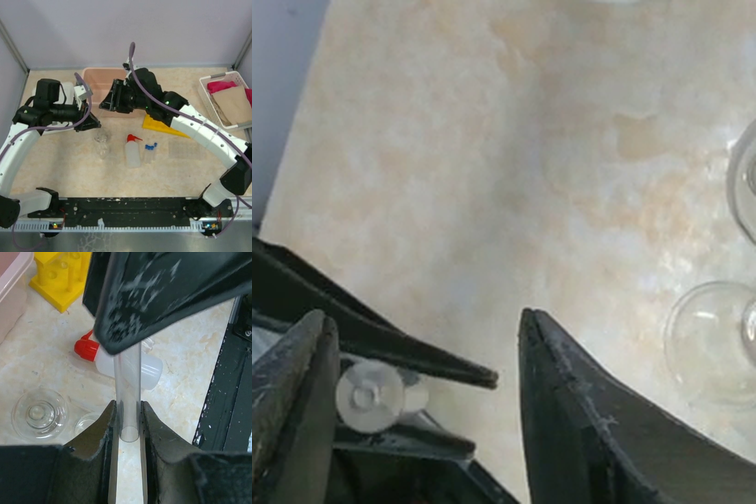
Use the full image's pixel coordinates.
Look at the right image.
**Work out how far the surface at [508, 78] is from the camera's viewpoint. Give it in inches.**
Around 20.7 in

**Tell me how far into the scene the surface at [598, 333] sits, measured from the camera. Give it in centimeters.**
Around 48.4 cm

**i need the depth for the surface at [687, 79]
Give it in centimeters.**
Around 44.5 cm

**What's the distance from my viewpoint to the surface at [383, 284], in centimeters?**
Around 61.0 cm

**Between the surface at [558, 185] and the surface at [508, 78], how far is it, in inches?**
Around 3.3 in

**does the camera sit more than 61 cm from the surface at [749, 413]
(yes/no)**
No

